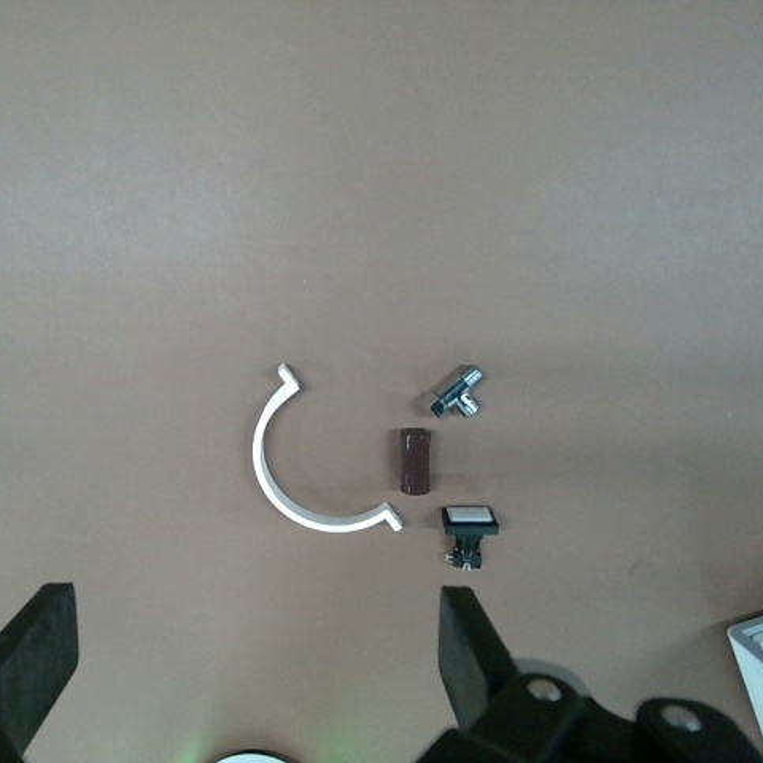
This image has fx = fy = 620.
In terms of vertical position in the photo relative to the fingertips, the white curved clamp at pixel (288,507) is further up.
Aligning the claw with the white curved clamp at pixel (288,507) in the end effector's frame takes 2 mm to the right and 95 mm down.
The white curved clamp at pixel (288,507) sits 449 mm from the gripper's fingertips.
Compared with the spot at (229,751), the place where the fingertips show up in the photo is higher.
